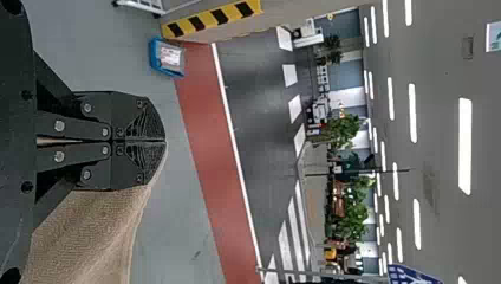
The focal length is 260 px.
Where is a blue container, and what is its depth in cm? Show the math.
Pixel: (156, 57)
Edge pixels: (150, 56), (182, 56)
Size in pixels = 182 - 150 = 32 px
True size ~ 22.8 cm
Distance from the camera = focal length * true size / size in pixels = 260 * 22.8 / 32 = 185.2 cm
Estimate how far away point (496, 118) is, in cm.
259.2
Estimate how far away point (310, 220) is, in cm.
731.1
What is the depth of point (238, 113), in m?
3.32
